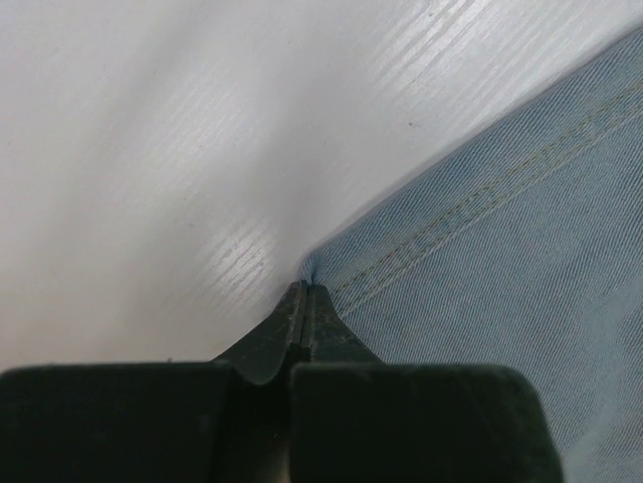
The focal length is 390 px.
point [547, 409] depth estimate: 16.2cm
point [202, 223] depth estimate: 14.3cm
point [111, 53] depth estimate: 12.8cm
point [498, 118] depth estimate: 13.1cm
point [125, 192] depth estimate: 14.1cm
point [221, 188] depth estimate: 14.0cm
